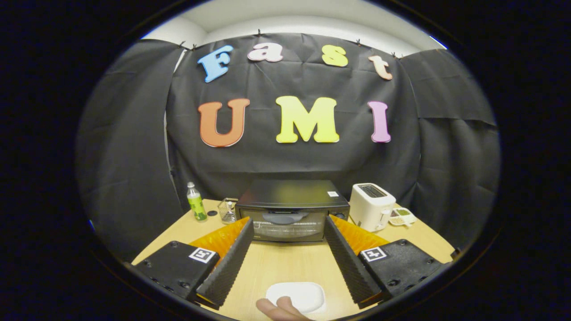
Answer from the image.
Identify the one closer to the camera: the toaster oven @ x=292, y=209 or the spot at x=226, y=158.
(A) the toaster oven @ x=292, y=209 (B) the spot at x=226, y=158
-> (A)
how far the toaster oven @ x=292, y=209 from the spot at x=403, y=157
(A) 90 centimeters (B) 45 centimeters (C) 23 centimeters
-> (A)
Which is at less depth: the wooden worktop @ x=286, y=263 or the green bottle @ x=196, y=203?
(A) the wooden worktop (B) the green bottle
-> (A)
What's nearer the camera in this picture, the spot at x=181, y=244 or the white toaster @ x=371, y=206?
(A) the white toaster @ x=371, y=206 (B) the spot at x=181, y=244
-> (B)
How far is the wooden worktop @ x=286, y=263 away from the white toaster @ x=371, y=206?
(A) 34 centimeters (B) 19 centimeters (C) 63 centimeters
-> (A)
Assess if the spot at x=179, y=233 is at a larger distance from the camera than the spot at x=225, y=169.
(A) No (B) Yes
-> (A)
